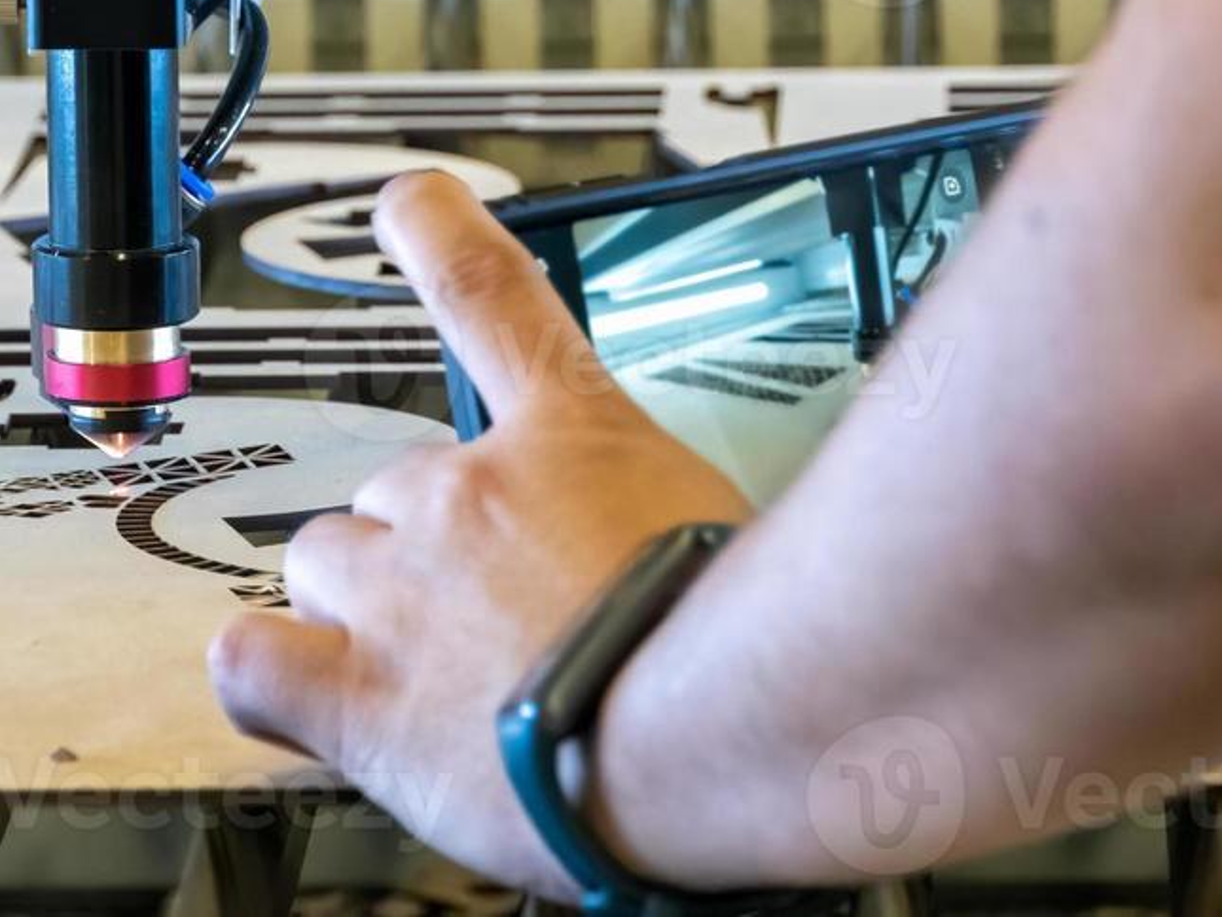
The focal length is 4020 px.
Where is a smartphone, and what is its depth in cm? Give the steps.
Pixel: (760, 277)
Opposite edges: (453, 400), (1039, 116)
Span in the image = sqrt((1039 - 453)^2 + (400 - 116)^2) = 651 px
Physical span ≈ 12.7 cm
Depth = focal length * physical span / span in the image = 4020 * 12.7 / 651 = 78.4 cm
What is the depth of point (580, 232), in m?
0.776
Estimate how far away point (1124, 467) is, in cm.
50.0
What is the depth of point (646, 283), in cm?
78.1
